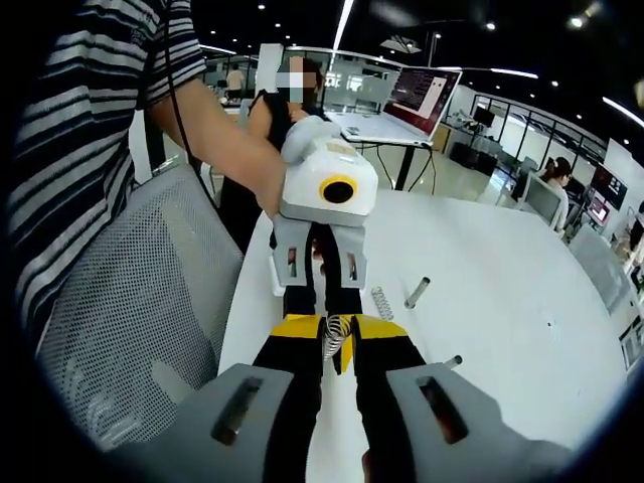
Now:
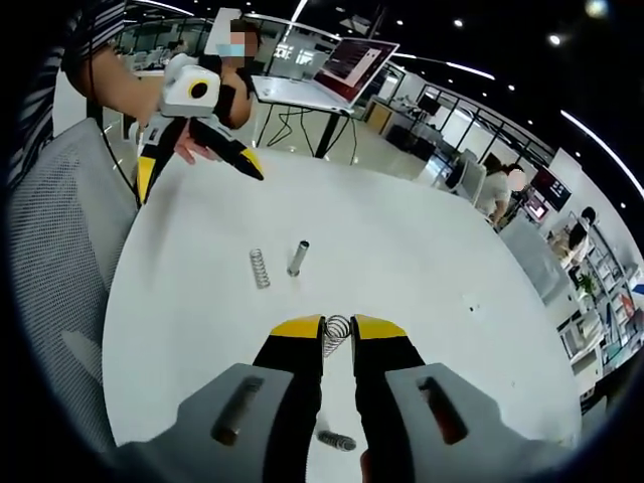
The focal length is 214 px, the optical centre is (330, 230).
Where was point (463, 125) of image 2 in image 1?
[519, 131]
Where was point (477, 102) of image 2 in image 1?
[527, 105]
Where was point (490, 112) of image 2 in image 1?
[541, 113]
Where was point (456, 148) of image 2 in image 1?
[516, 157]
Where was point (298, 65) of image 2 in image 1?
[349, 92]
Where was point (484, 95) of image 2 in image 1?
[532, 96]
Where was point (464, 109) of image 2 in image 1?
[516, 114]
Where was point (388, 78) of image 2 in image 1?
hidden
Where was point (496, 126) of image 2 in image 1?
[549, 127]
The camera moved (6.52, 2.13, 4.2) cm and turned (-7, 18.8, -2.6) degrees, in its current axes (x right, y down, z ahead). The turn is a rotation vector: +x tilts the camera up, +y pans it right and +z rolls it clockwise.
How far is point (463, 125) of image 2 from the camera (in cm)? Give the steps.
Match in image 1: (519, 131)
Lens distortion: too large to triangulate
Depth by eye ≈ 420.7 cm
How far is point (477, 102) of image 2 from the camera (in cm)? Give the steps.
Match in image 1: (527, 105)
Lens distortion: too large to triangulate
Depth by eye ≈ 375.2 cm
